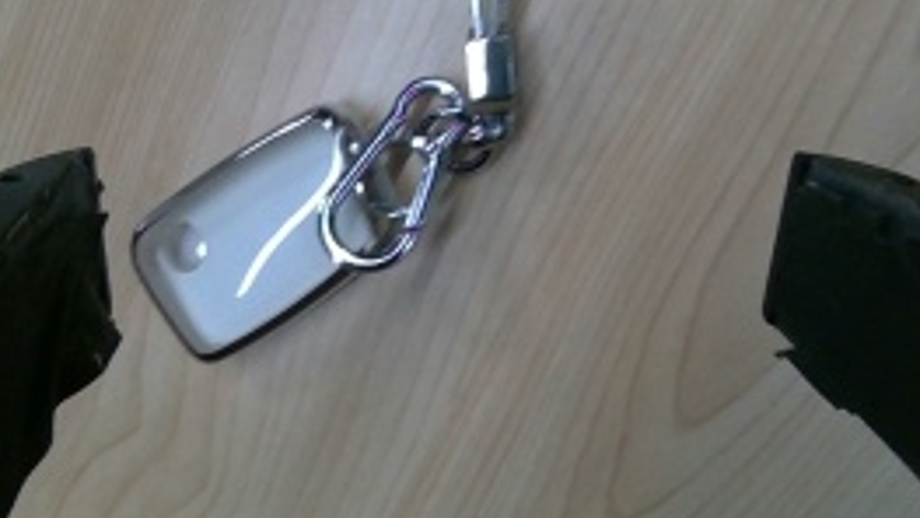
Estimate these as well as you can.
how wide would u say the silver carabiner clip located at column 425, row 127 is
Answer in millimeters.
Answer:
19 millimeters
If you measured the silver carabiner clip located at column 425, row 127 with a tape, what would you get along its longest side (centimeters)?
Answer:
4.5 centimeters
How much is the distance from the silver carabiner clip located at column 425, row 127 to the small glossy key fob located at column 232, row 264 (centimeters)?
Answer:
5.7 centimeters
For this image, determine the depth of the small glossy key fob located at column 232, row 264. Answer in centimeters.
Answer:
18.3 centimeters
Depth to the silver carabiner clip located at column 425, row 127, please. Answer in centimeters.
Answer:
16.9 centimeters
